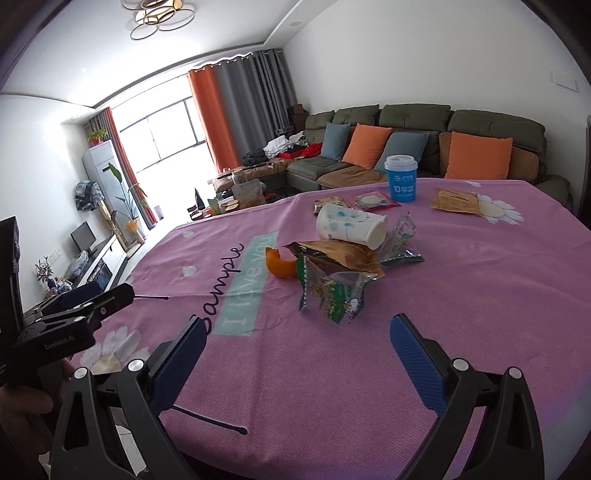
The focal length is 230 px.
The range from the camera to the blue cup at pixel (402, 177) is 1.1 feet.
The range from the camera to the brown wrapper at pixel (340, 257) is 0.7 feet.
The range from the camera to the spot at (191, 157) is 11.8 feet.
The range from the camera to the green wrapper at pixel (332, 292) is 0.6 feet.
The range from the camera to the spot at (154, 210) is 11.2 feet.
The range from the camera to the peel at pixel (279, 266) is 0.8 feet.
Seen from the camera, the spot at (162, 135) lies at a depth of 10.3 feet.
